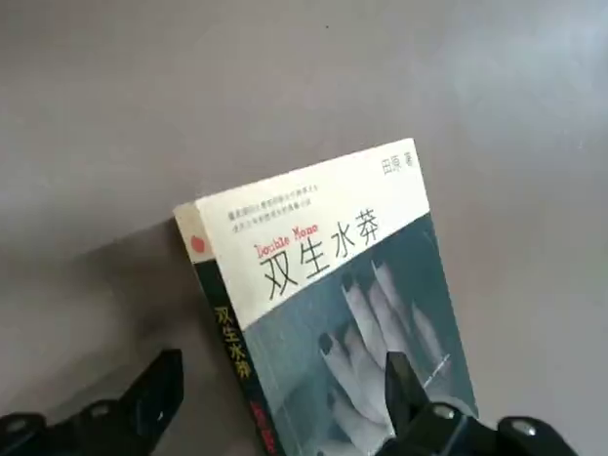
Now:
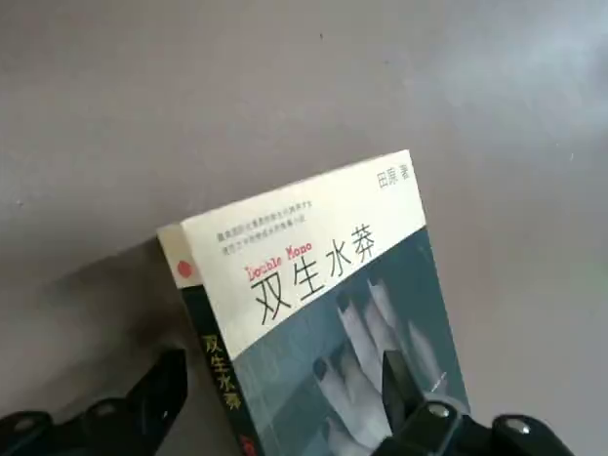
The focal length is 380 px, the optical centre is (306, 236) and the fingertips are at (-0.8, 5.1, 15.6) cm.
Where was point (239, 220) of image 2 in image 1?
[249, 201]
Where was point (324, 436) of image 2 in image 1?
[329, 407]
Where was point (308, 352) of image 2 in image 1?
[313, 327]
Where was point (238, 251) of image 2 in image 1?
[248, 230]
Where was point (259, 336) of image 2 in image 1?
[267, 309]
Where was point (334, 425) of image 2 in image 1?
[338, 396]
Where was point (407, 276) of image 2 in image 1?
[410, 260]
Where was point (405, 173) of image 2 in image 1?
[409, 160]
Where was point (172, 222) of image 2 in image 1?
[187, 201]
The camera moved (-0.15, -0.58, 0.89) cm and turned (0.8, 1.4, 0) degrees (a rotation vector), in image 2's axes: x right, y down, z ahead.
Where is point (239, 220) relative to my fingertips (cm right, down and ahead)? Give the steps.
Match in image 1: (249, 201)
Lens distortion: small
Corrected for the turn = (249, 201) rotated by (-0.8, -1.4, 0) degrees = (240, 206)
Shift in y = 206 - 220 = -14 px
Pixels from centre = 206 - 236 = -30 px
Depth = (focal length · move down - pixels from centre · move ahead) / shift = (380 · (-0.58) - (-30) · 0.89) / (-14) = (-220.4 - (-26.7)) / (-14) = -193.7 / (-14) = 13.8 cm
Right of the camera = (x - centre x) · depth / focal length = (239 - 306) · 13.8 / 380 = -2.4 cm
Down from the camera = (y - centre y) · depth / focal length = (220 - 236) · 13.8 / 380 = -0.6 cm
Offset = (right, down, depth) - fingertips = (-2.4, -0.6, 13.8) - (-0.8, 5.1, 15.6) = (-1.6, -5.7, -1.8) cm
Between the fingers? no
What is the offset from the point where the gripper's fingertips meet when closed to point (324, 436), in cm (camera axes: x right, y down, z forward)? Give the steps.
Match in image 1: (329, 407)
Lens distortion: small
Corrected for the turn = (329, 407) rotated by (-0.8, -1.4, 0) degrees = (320, 413)
Shift in y = 413 - 436 = -23 px
Pixels from centre = 413 - 236 = 177 px
Depth = (focal length · move down - pixels from centre · move ahead) / shift = (380 · (-0.58) - 177 · 0.89) / (-23) = (-220.4 - 157.53) / (-23) = -377.93 / (-23) = 16.4 cm
Right of the camera = (x - centre x) · depth / focal length = (324 - 306) · 16.4 / 380 = 0.8 cm
Down from the camera = (y - centre y) · depth / focal length = (436 - 236) · 16.4 / 380 = 8.6 cm
Offset = (right, down, depth) - fingertips = (0.8, 8.6, 16.4) - (-0.8, 5.1, 15.6) = (1.6, 3.5, 0.8) cm
Between the fingers? no
